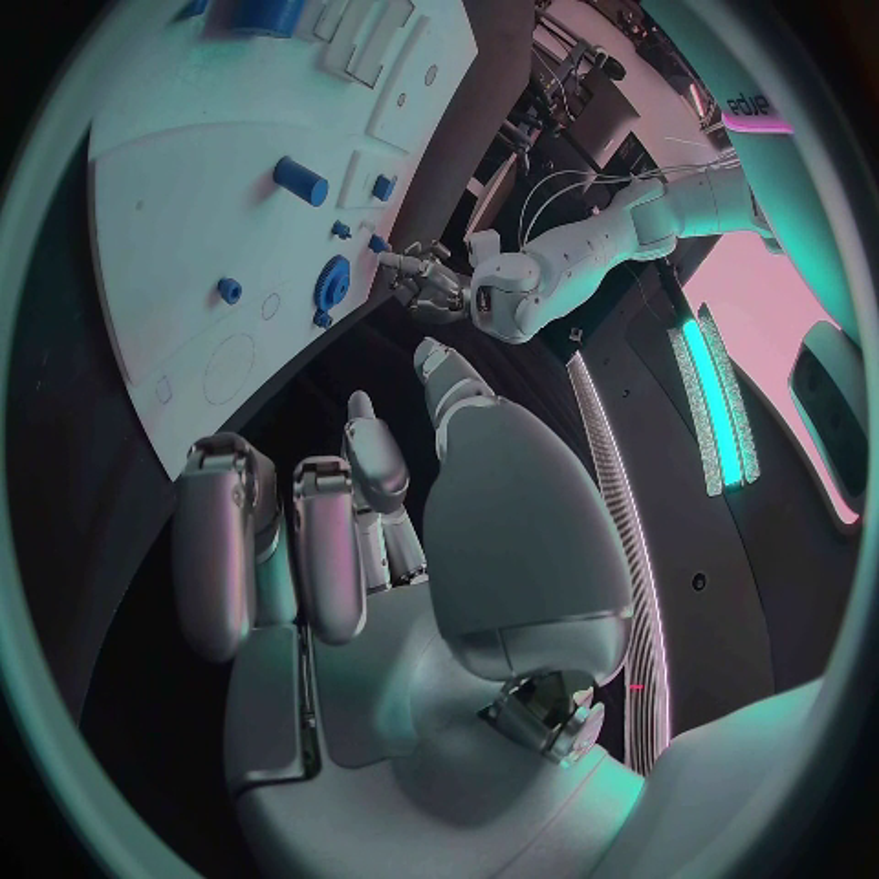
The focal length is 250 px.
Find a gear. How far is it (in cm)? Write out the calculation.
Position in the image: (332, 282)
Opposite edges: (314, 321), (345, 259)
Size in the image = √((345 - 314)² + (321 - 259)²) = 69 px
Real size ≈ 7.4 cm
Distance = focal length · real size / size in the image = 250 · 7.4 / 69 = 26.8 cm
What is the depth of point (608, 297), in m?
2.281
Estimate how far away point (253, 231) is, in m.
0.124
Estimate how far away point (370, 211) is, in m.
0.254
